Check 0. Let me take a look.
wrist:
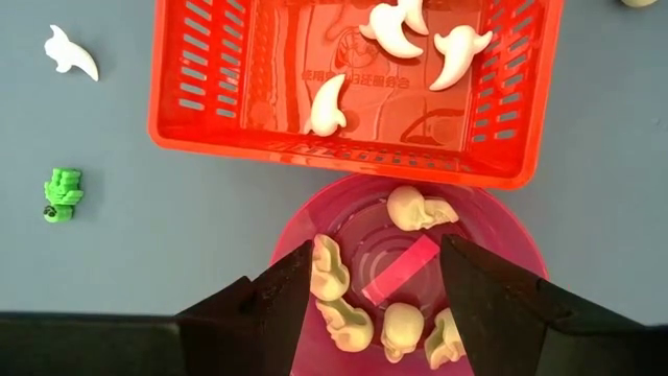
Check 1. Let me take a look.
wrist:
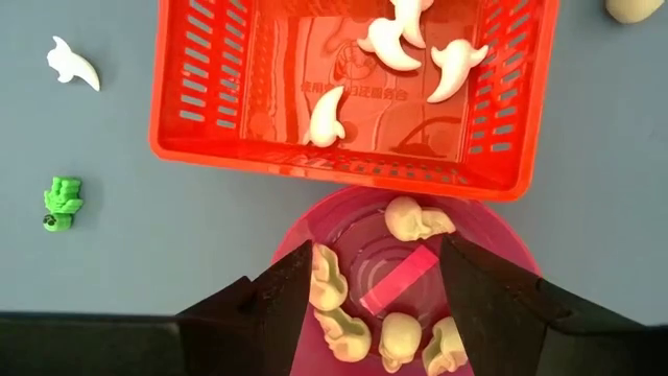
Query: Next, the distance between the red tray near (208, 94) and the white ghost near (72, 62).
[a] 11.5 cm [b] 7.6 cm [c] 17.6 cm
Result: [a] 11.5 cm
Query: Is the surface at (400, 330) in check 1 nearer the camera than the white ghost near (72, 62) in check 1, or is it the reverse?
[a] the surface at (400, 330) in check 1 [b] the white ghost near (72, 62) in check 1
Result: [a] the surface at (400, 330) in check 1
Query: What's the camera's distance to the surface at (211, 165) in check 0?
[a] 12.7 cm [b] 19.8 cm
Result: [b] 19.8 cm
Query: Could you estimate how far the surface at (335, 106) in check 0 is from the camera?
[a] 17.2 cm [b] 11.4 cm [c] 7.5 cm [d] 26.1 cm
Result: [a] 17.2 cm
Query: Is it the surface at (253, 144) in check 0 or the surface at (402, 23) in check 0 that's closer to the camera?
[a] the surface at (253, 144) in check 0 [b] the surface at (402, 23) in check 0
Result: [a] the surface at (253, 144) in check 0
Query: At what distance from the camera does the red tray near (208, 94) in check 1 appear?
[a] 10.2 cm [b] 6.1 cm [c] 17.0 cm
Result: [c] 17.0 cm
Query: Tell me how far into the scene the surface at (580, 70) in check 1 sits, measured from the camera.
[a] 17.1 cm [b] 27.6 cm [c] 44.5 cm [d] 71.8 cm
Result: [a] 17.1 cm
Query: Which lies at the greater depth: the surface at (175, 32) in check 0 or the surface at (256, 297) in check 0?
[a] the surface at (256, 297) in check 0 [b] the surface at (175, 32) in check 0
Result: [b] the surface at (175, 32) in check 0
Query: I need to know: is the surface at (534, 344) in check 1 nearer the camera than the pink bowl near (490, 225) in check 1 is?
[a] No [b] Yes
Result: [b] Yes
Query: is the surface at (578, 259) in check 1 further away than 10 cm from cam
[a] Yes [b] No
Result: [a] Yes
